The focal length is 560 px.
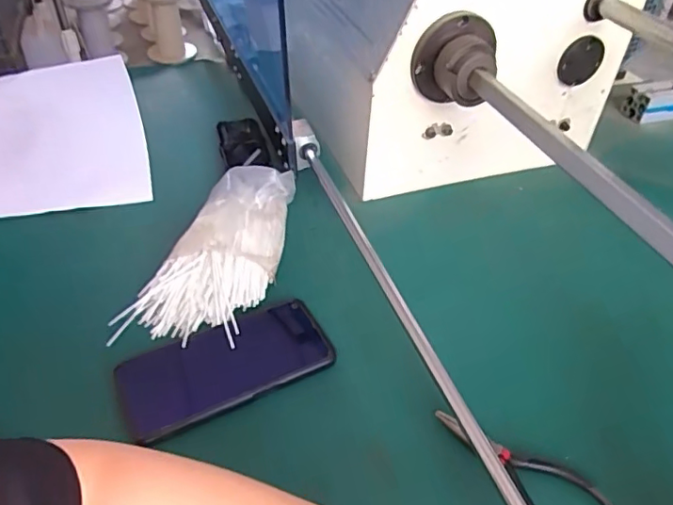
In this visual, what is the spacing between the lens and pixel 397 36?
0.519 meters

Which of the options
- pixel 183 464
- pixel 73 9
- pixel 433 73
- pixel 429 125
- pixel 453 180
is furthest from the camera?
pixel 73 9

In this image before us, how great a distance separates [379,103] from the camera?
0.561 metres

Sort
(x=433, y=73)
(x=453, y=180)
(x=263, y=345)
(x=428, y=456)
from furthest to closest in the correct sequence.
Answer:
(x=453, y=180) → (x=433, y=73) → (x=263, y=345) → (x=428, y=456)

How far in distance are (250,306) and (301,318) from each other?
4.6 cm

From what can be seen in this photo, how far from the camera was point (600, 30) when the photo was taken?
592 mm

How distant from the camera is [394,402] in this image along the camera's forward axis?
437mm

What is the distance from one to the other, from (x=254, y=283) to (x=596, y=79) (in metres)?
0.456

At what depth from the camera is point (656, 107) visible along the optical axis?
0.794 metres

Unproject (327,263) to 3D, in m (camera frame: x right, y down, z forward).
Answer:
(-0.009, 0.011, 0.550)

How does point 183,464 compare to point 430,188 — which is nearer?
point 183,464

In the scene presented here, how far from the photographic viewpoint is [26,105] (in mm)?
787

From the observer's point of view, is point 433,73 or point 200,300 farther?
point 433,73

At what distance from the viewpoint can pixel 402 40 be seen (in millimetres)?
521

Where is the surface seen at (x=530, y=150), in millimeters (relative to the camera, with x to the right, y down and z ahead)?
(235, -123, 673)

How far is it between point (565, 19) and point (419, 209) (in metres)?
0.249

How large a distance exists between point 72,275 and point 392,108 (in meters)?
0.384

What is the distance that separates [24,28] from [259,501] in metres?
2.357

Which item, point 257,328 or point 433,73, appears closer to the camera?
point 257,328

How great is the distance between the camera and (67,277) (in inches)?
23.87

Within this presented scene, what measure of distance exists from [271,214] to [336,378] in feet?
0.622

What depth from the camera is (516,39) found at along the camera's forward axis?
0.579 m

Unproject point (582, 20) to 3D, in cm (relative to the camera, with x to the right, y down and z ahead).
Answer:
(25.6, -24.2, 58.0)
